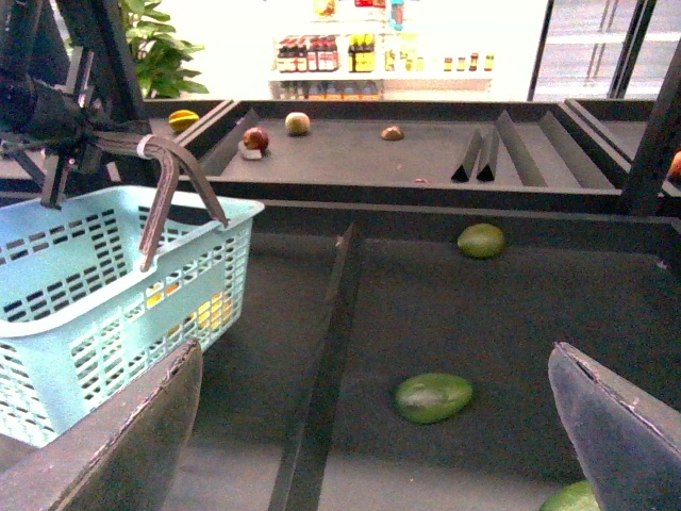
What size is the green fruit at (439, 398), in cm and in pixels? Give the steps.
Real size: about 9.6 cm
Endpoints: (395, 398), (470, 398)
Size in pixels = 470 - 395 = 75 px
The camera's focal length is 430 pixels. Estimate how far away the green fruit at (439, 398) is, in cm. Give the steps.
Depth = focal length * real size / size in pixels = 430 * 9.6 / 75 = 55.0 cm
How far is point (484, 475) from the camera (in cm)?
47.9
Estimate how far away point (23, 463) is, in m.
0.063
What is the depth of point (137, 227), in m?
0.677
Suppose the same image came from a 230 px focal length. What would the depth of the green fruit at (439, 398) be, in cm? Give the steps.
Depth = focal length * real size / size in pixels = 230 * 9.6 / 75 = 29.4 cm
